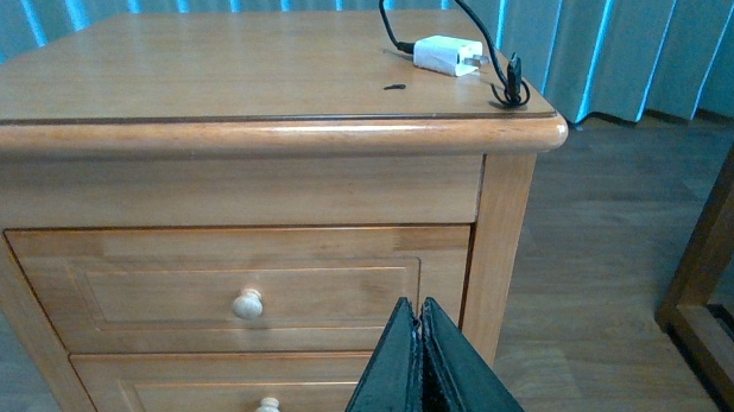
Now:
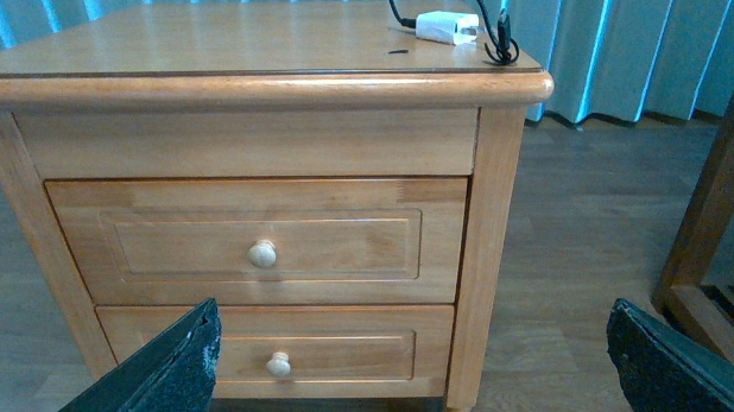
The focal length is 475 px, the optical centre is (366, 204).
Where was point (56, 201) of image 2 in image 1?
[19, 251]
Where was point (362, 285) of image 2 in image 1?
[356, 332]
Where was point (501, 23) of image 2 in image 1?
[511, 67]
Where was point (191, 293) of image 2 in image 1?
[172, 341]
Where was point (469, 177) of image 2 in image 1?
[473, 225]
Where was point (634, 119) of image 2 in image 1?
[636, 119]
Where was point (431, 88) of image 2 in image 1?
[431, 135]
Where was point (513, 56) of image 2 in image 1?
[523, 99]
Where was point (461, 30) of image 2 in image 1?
[463, 60]
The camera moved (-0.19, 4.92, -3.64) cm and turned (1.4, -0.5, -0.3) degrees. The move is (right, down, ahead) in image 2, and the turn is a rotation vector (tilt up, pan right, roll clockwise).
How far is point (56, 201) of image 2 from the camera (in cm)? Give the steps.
In image 1: (19, 251)
Lens distortion: small
Without the rotation = (19, 251) rotated by (-1.4, 0.5, 0.3) degrees = (24, 261)
Parallax in y = 261 - 201 = 60 px
Pixels from centre = 261 - 204 = 57 px
Depth = (focal length · move down - pixels from centre · move ahead) / parallax = (475 · 4.92 - 57 · (-3.64)) / 60 = (2337 - (-207.48)) / 60 = 2544.48 / 60 = 42.4 cm
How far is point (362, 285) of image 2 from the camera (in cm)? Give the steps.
In image 1: (356, 332)
Lens distortion: small
Without the rotation = (356, 332) rotated by (-1.4, 0.5, 0.3) degrees = (359, 344)
Parallax in y = 344 - 285 = 59 px
Pixels from centre = 344 - 204 = 140 px
Depth = (focal length · move down - pixels from centre · move ahead) / parallax = (475 · 4.92 - 140 · (-3.64)) / 59 = (2337 - (-509.6)) / 59 = 2846.6 / 59 = 48.2 cm
